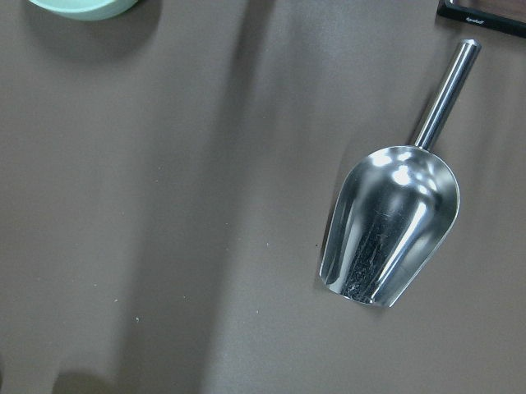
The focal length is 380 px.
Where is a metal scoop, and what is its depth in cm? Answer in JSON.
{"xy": [397, 204], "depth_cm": 33.1}
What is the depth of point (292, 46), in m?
0.361
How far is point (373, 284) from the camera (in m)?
0.339
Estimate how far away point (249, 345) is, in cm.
35.7
